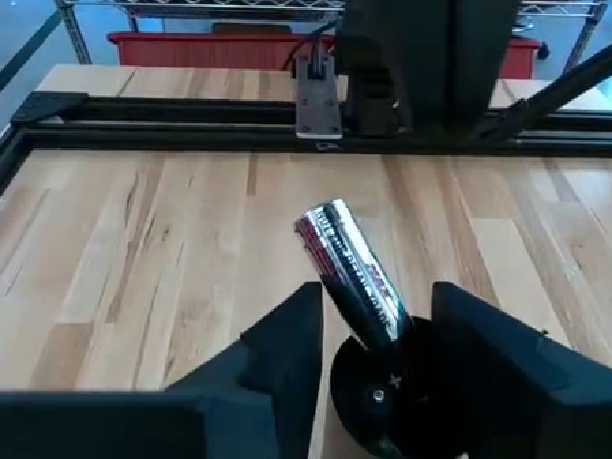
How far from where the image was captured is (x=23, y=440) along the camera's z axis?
3.8 centimetres

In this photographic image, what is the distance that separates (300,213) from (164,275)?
0.131 metres

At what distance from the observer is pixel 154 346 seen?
32.3 centimetres

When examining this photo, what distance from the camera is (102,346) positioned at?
12.74 inches

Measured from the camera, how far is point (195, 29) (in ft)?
3.383

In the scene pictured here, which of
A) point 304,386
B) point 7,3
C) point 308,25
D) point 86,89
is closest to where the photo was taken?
point 304,386

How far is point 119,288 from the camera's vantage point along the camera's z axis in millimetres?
358

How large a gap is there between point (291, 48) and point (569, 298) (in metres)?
0.917

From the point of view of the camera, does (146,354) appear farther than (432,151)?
No

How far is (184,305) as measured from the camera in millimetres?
347

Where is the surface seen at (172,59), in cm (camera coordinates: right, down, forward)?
(-32.2, -41.4, 109.7)

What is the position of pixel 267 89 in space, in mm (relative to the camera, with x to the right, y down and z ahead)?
(-47, -179, 566)

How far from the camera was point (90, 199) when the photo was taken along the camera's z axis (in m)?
0.427

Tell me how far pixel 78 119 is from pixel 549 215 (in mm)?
508

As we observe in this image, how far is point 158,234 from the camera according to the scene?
0.397m

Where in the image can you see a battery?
(352,268)

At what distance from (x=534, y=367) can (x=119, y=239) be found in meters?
0.385

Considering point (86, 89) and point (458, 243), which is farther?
point (86, 89)
